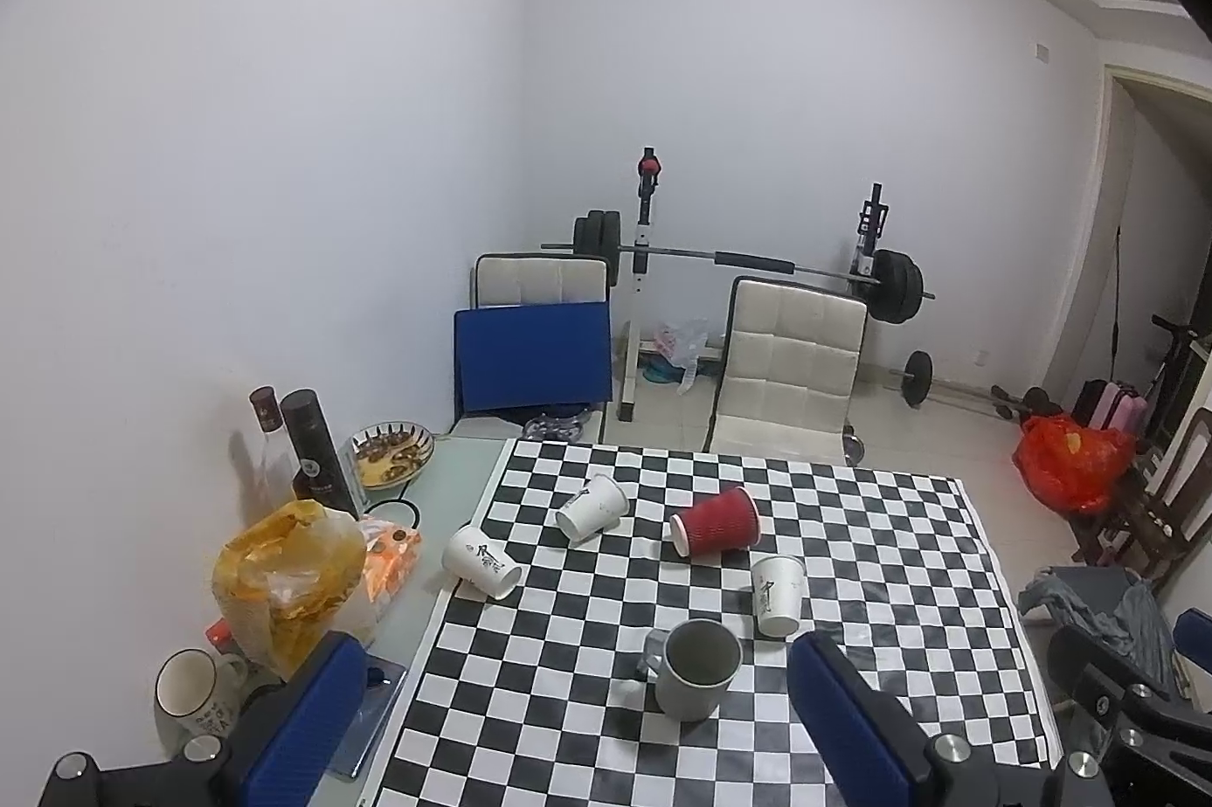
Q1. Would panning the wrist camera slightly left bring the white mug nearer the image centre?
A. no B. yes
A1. B

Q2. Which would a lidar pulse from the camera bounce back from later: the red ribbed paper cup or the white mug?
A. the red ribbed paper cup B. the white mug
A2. A

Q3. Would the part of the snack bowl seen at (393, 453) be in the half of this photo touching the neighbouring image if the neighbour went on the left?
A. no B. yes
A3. B

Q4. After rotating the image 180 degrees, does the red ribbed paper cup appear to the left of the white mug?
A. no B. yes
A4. B

